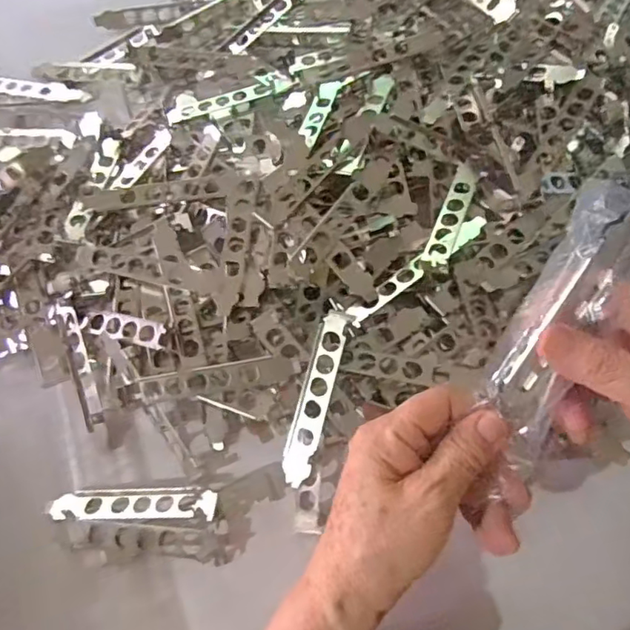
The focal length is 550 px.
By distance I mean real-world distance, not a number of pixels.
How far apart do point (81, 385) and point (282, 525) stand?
176mm

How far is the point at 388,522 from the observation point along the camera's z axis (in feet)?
0.89

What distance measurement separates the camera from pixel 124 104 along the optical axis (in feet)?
1.66

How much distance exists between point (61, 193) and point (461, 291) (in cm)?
32.1

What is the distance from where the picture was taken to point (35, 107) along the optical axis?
51.5cm

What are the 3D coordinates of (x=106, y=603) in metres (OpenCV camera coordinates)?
(-0.132, 0.182, 0.349)

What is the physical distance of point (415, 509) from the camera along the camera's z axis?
0.27 metres

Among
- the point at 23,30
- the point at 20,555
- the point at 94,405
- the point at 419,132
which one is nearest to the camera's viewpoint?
the point at 20,555

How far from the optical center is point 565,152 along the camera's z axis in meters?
0.43

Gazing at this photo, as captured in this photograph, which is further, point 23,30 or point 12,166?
point 23,30

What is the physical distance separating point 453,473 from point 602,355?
0.09 meters

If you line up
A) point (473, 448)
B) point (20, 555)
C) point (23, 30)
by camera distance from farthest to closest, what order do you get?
point (23, 30) → point (20, 555) → point (473, 448)

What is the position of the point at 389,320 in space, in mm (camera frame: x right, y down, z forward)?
(52, 4, 387)

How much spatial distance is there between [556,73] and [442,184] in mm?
131

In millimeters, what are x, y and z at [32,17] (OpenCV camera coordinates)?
(-340, -358, 666)

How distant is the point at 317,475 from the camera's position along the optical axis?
0.37 meters

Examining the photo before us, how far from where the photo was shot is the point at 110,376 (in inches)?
15.56

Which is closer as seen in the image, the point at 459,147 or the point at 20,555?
the point at 20,555

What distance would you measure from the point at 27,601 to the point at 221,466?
5.52 inches

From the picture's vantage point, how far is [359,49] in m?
0.47

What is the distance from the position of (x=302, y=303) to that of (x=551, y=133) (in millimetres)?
241

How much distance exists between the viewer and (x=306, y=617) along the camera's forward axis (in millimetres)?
272

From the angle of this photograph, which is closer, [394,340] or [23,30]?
[394,340]
